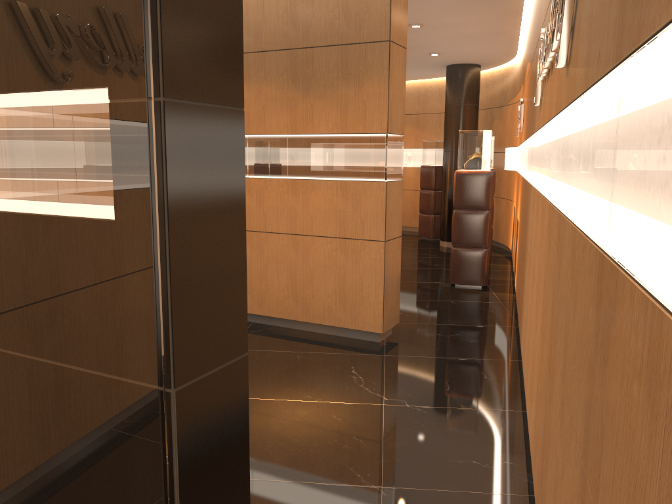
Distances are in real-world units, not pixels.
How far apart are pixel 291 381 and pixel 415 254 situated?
602cm

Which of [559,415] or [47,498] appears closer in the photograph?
[47,498]

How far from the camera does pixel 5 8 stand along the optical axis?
116 cm

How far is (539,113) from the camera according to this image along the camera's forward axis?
404 cm

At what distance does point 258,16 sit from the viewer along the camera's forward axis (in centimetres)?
529

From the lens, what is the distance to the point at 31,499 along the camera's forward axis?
4.25ft

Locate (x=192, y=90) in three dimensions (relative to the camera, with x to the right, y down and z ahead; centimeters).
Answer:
(-44, -49, 177)

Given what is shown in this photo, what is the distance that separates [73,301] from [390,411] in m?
2.79

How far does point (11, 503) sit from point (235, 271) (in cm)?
99

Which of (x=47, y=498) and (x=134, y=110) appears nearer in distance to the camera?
(x=47, y=498)

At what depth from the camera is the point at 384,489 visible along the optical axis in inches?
116

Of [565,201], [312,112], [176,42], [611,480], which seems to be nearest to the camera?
[611,480]

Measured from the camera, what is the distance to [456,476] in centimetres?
306

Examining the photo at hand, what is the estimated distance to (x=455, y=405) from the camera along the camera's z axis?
12.9 feet

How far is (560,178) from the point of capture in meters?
2.38

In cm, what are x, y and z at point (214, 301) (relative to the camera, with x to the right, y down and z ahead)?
(-41, 17, 194)

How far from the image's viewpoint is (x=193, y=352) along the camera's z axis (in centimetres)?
187

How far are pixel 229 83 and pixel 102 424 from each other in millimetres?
1113

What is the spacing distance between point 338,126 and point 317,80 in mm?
452

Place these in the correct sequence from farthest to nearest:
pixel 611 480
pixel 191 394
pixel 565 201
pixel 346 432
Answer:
pixel 346 432 → pixel 565 201 → pixel 191 394 → pixel 611 480

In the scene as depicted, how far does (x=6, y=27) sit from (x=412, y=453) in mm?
2876

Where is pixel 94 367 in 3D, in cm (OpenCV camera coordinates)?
(-61, 29, 148)

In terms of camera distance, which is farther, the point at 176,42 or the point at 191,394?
the point at 191,394
